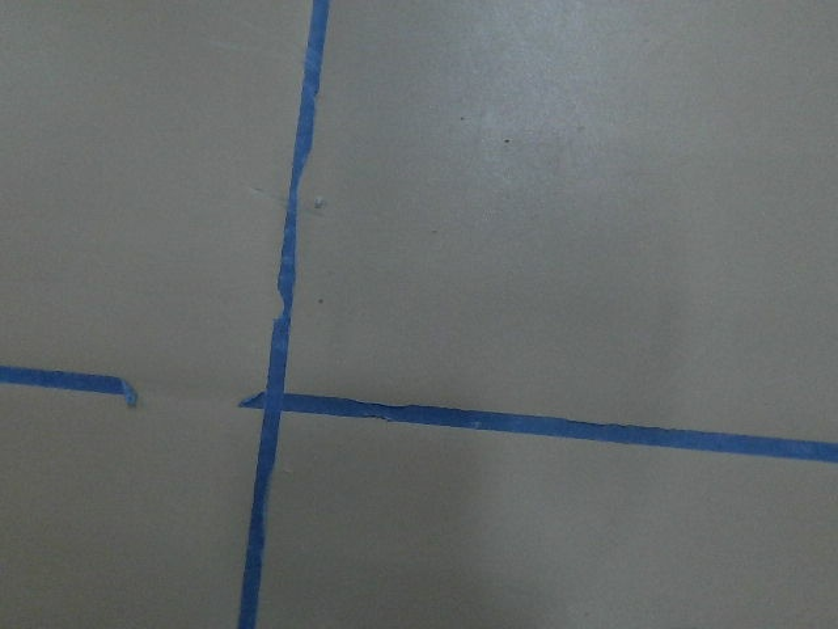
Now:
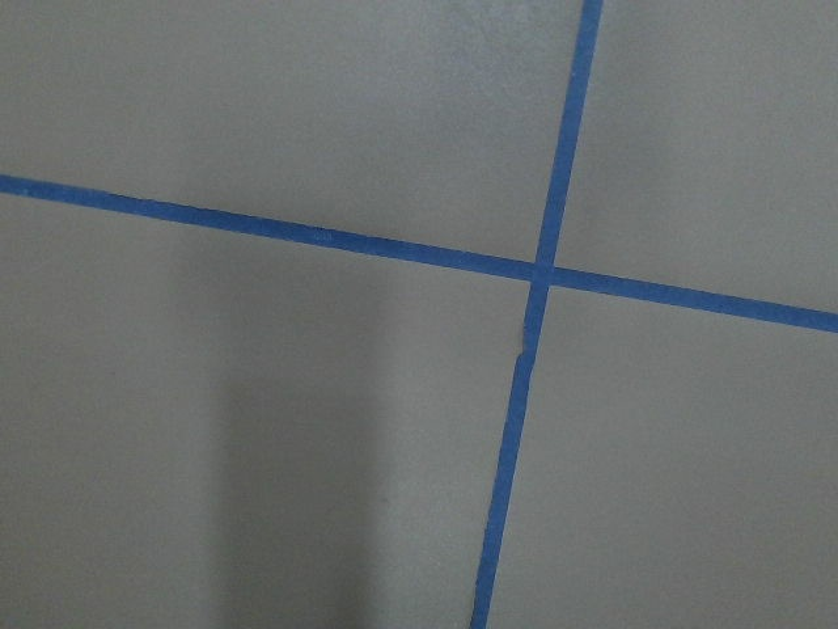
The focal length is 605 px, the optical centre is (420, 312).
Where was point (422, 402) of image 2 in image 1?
out of view
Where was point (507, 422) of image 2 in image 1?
out of view
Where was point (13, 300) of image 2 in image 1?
[466, 539]
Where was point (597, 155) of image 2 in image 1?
out of view
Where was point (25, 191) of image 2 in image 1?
[474, 423]
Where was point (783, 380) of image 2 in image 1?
out of view
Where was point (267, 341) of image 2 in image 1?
[749, 564]
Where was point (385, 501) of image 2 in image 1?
out of view
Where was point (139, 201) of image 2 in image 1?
[596, 424]
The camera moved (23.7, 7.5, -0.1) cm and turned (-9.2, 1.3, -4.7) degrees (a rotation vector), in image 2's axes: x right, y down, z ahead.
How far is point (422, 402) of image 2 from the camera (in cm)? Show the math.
In image 1: out of view, so can't triangulate
Depth by eye ≈ 33.1 cm
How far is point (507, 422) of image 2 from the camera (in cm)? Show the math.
In image 1: out of view, so can't triangulate
Depth by eye ≈ 33.0 cm
